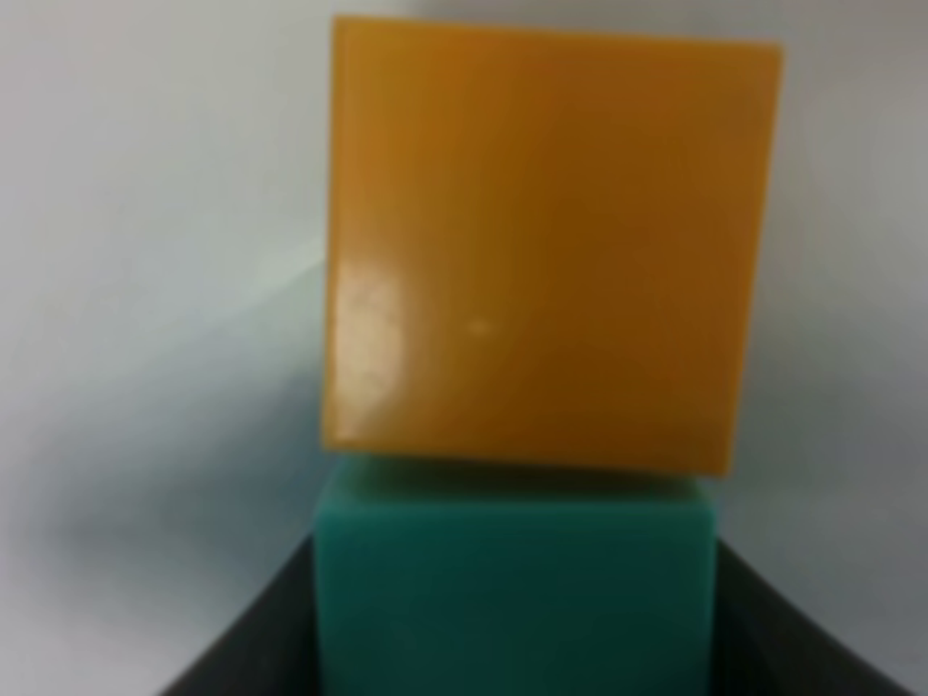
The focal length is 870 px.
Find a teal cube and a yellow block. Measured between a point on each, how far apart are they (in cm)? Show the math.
Teal cube: pixel (471, 580), depth: about 9.3 cm
Yellow block: pixel (545, 210), depth: about 8.3 cm
Gap in the image plane: about 3.8 cm
Depth gap = 9.3 - 8.3 = 1.0 cm
Distance = sqrt(gap in the image plane^2 + depth gap^2) = sqrt(3.8^2 + 1.0^2) = 3.9 cm
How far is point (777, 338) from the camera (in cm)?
12.1
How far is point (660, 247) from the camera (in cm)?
8.3
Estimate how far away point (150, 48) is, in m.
0.120
